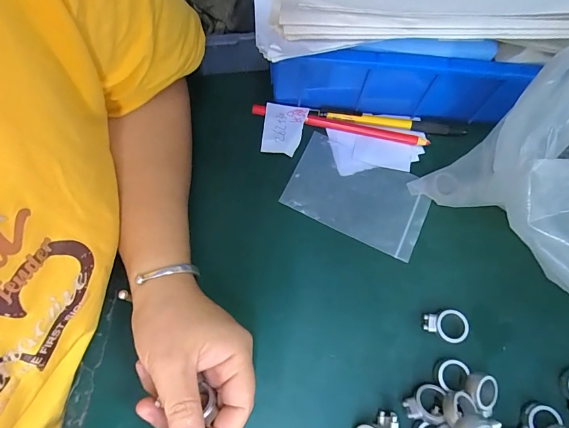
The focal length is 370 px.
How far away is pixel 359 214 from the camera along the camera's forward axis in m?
0.335

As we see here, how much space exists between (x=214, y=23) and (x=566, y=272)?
336 mm

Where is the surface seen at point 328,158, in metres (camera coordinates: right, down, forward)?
(0.042, -0.053, 0.349)

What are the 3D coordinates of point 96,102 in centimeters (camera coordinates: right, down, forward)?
(-11.6, -6.8, 22.5)

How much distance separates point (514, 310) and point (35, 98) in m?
0.368

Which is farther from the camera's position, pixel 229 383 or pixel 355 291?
pixel 355 291

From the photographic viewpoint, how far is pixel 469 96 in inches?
12.56

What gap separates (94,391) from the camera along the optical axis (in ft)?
0.930

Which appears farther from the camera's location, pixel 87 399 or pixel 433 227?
pixel 433 227

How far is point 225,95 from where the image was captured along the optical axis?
1.222 feet

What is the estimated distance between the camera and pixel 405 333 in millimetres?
303

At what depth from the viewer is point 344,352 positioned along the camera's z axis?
297mm

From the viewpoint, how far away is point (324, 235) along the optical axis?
1.077ft

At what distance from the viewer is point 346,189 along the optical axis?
342 millimetres

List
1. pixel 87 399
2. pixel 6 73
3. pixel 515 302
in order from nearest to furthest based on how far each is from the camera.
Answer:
pixel 6 73
pixel 87 399
pixel 515 302

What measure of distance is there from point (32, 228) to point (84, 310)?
3.12 inches

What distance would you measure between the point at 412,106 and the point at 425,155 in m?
0.053

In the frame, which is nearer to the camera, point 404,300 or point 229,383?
point 229,383

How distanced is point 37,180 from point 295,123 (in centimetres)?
22.7

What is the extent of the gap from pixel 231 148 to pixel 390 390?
24.5 cm

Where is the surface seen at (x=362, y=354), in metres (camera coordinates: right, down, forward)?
(0.063, 0.113, 0.296)

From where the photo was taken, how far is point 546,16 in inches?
9.43

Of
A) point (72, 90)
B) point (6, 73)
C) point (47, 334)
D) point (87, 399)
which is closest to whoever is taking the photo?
point (6, 73)
